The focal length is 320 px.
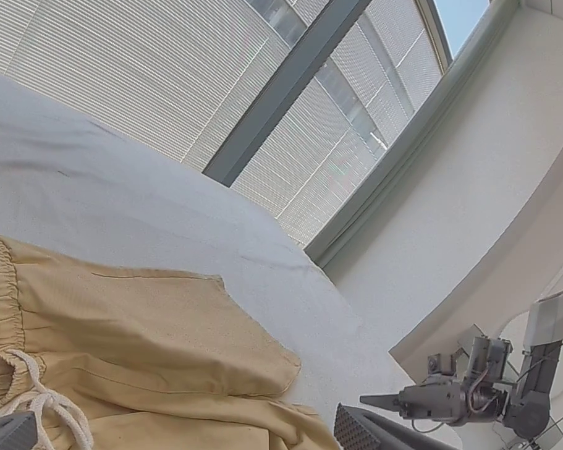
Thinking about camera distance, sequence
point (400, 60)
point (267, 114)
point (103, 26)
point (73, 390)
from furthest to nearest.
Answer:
point (400, 60) > point (267, 114) > point (103, 26) > point (73, 390)

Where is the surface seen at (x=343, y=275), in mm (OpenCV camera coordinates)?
(439, 343, 2293)

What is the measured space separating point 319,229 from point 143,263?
74.33 inches

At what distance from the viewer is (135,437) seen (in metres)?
0.216

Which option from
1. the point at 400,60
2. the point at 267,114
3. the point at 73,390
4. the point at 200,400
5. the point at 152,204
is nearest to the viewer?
the point at 73,390

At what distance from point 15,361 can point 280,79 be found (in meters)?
1.611

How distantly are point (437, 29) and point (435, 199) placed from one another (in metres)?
1.124

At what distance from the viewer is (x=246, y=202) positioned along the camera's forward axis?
1.619 metres

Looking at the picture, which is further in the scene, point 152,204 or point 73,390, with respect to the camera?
point 152,204

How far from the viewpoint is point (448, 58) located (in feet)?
7.316

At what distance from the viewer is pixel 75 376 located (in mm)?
200

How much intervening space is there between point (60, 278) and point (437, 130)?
2.481m

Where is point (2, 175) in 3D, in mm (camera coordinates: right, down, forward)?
(-393, -84, 346)

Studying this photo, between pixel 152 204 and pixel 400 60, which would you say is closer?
pixel 152 204

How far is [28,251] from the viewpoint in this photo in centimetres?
19.7

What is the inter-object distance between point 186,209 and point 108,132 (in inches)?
17.27

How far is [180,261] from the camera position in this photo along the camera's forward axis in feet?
1.815

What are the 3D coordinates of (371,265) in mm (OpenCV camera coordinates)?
(620, 265, 2235)

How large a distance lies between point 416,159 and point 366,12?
1.031m

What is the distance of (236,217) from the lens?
1.176 m

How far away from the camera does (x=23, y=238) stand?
11.52 inches

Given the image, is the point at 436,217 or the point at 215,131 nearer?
the point at 215,131

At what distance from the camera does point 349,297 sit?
2235 mm
